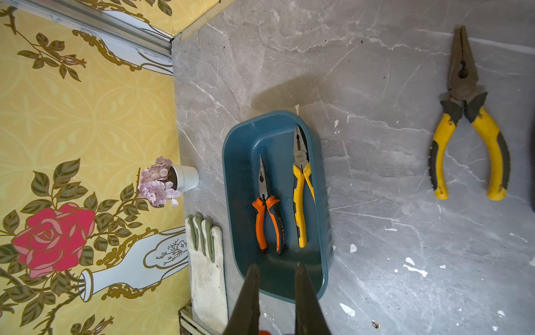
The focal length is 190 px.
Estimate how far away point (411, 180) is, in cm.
22.5
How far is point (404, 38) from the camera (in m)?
0.220
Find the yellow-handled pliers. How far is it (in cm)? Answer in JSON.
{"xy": [465, 101], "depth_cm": 18.7}
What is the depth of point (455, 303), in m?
0.209
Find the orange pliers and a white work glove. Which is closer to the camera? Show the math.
Orange pliers: at (264, 201), depth ~ 32.8 cm
White work glove: at (203, 234), depth ~ 45.1 cm
Depths: 32.8 < 45.1
Closer: orange pliers
